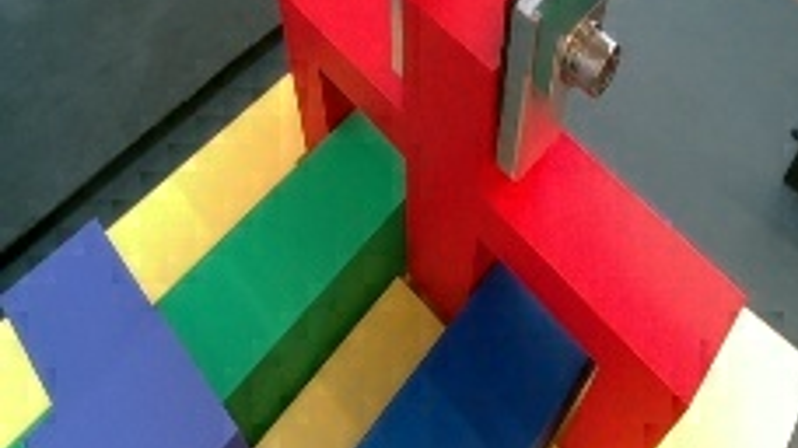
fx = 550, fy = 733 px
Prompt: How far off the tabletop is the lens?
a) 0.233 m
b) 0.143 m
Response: a

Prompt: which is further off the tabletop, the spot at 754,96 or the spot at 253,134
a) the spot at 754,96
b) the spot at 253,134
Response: b

